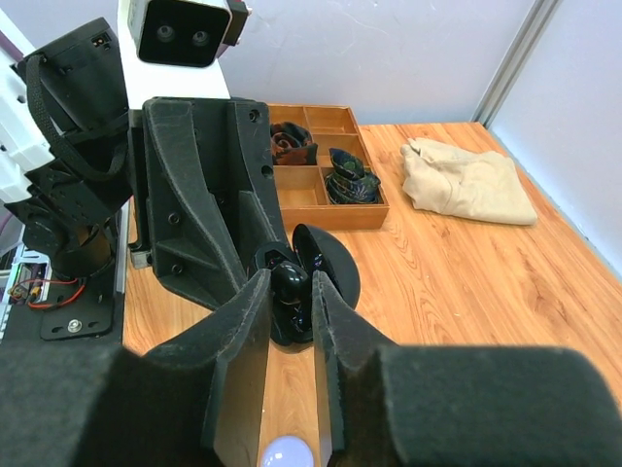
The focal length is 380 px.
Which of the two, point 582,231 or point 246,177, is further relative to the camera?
point 582,231

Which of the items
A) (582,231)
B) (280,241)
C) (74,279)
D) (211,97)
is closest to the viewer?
(280,241)

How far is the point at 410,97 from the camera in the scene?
0.772 meters

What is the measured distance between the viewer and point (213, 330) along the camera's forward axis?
8.7cm

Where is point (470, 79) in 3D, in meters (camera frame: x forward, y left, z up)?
(0.773, -0.335, 0.312)

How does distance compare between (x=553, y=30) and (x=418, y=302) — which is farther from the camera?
(x=553, y=30)

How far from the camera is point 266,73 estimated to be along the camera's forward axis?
66.0cm

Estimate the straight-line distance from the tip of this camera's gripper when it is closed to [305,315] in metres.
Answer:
0.016

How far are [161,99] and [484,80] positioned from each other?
78.6cm

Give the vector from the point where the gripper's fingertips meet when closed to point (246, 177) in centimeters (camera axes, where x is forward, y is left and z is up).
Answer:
(5.7, 2.7, 4.9)

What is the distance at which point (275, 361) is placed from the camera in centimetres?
42.3

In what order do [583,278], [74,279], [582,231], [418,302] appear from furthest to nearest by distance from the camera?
[582,231]
[583,278]
[418,302]
[74,279]

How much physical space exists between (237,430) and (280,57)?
2.147 ft

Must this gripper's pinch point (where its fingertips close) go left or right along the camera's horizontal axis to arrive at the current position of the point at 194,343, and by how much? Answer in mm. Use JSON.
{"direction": "left", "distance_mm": 17}

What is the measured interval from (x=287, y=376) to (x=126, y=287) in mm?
221

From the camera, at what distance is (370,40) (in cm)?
66.0

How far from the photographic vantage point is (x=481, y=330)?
19.17 inches

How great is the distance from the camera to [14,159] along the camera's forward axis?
0.955 feet

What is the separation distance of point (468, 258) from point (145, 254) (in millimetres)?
484

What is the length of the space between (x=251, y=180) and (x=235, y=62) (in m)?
0.507

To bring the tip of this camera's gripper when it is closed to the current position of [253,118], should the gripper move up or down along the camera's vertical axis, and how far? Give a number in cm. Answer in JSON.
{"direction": "up", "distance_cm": 8.4}

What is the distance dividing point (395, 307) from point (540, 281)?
24.1 centimetres

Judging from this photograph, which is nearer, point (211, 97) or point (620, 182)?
point (211, 97)

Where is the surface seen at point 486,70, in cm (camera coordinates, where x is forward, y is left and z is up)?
(76.8, -36.5, 32.8)

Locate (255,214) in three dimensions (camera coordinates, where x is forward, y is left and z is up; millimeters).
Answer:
(201, 28, 9)

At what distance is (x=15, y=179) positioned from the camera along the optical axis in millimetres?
321

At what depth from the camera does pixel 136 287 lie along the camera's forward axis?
1.503ft
